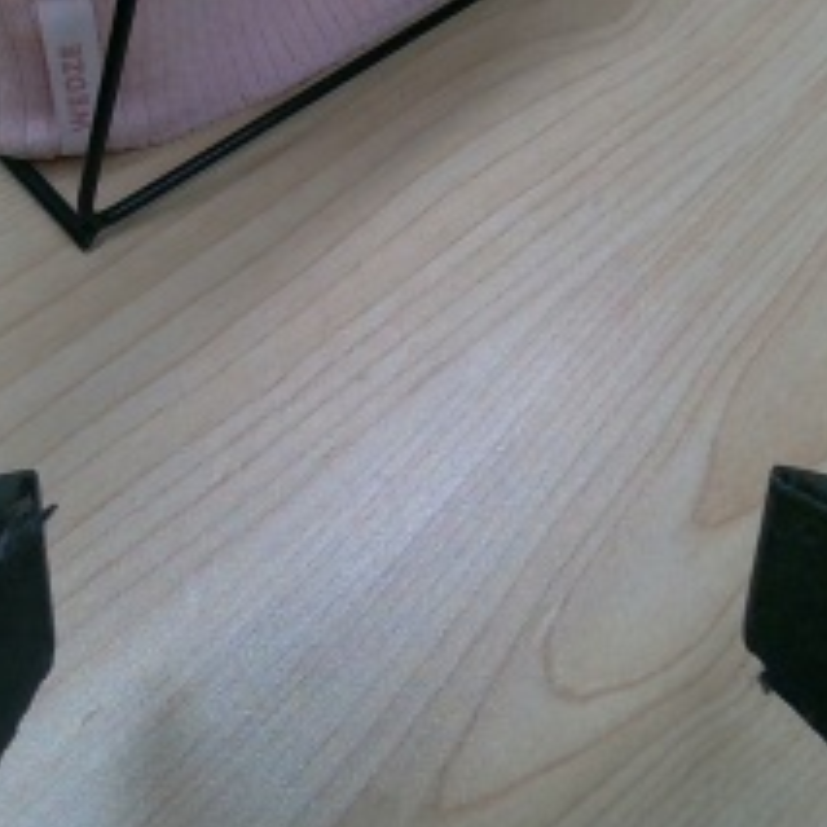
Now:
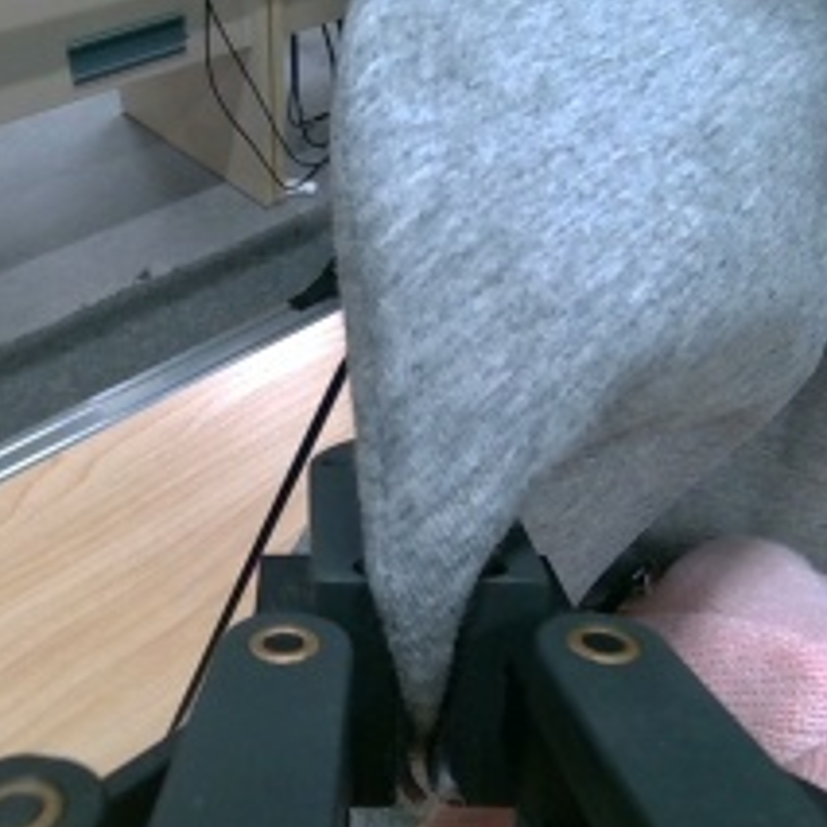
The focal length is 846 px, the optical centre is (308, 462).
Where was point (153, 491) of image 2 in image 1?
out of view
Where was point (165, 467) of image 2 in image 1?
out of view
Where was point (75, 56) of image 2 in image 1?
out of view
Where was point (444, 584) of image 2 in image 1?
moved
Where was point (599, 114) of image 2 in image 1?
moved
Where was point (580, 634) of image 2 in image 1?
on the gripper
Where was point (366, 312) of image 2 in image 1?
moved
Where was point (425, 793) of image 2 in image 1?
on the gripper
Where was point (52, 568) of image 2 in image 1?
out of view
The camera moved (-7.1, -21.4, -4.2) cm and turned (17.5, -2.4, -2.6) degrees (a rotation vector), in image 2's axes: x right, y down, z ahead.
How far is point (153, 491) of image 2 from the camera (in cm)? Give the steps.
Match in image 1: out of view, so can't triangulate
Depth by eye ≈ 42.2 cm
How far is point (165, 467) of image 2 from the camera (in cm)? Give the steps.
Match in image 1: out of view, so can't triangulate
Depth by eye ≈ 43.3 cm
